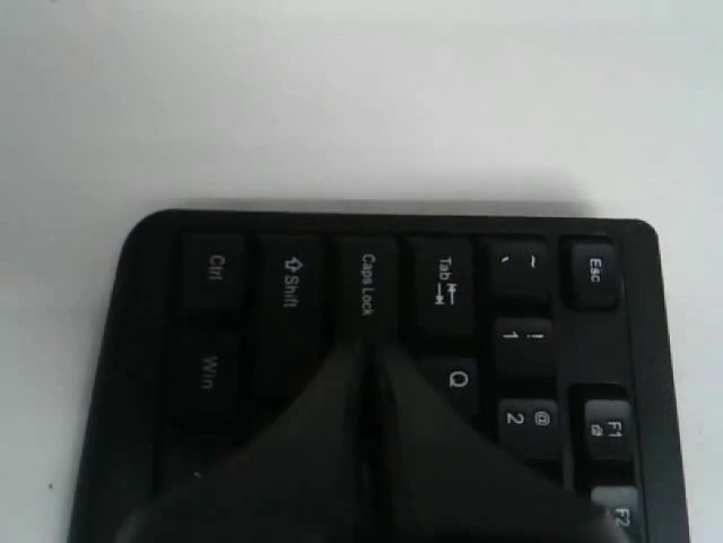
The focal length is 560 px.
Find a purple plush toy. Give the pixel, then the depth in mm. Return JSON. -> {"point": null, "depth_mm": null}
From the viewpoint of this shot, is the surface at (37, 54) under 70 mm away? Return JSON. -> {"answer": false}
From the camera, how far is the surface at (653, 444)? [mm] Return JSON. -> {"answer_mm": 136}
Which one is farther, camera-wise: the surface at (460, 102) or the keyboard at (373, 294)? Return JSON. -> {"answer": "surface at (460, 102)"}
